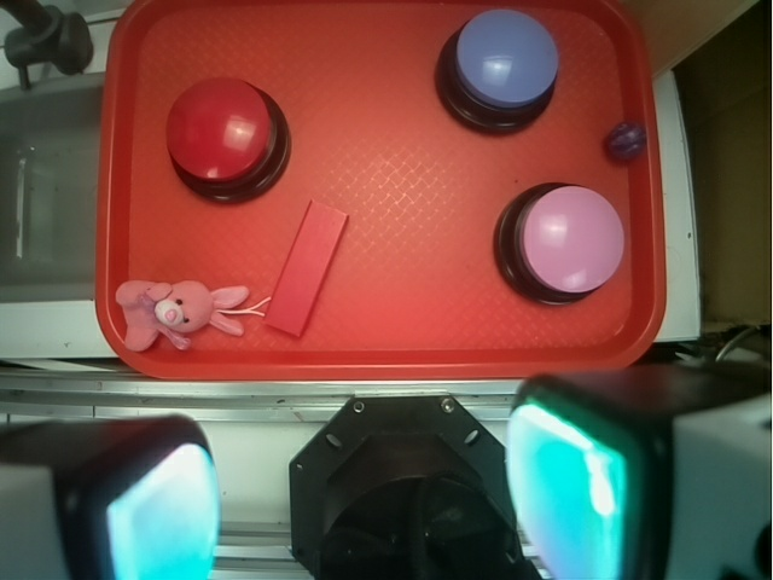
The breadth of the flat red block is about 2.8 cm.
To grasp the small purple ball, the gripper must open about 2.8 cm.
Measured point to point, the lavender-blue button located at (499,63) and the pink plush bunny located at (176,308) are 26.7 cm apart.
